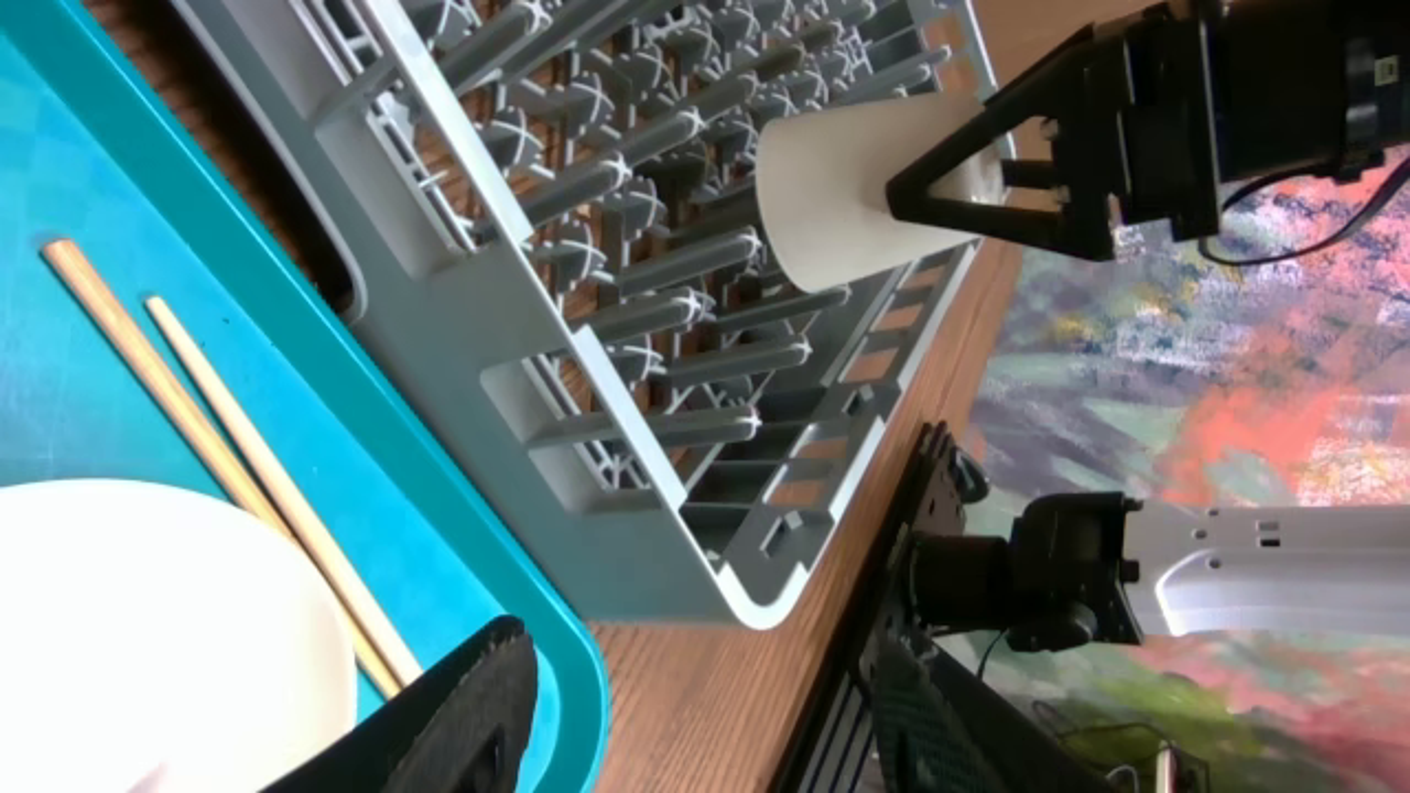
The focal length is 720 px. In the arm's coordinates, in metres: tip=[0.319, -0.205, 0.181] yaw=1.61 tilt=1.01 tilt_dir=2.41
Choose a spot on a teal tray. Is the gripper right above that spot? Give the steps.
Teal tray: at (111, 183)
Going straight down, the gripper lands at: (301, 593)
Error right in the image ≈ -0.049 m
Error up in the image ≈ 0.115 m
Image right, in the arm's axes = (cos(yaw), sin(yaw)) = (cos(1.61), sin(1.61)) = (-0.039, 0.999)
Image up, in the arm's axes = (-sin(yaw), cos(yaw)) = (-0.999, -0.039)
Move = error right × image right + error up × image up = -0.049 × (-0.039, 0.999) + 0.115 × (-0.999, -0.039) = (-0.113, -0.053) m
Target = tip + move = (0.319, -0.205) + (-0.113, -0.053) = (0.206, -0.258) m
Distance to move = √((-0.113)² + (-0.053)²) = 0.125 m
Lined up (within 0.02 m)? 0.125 ≥ 0.02, so no
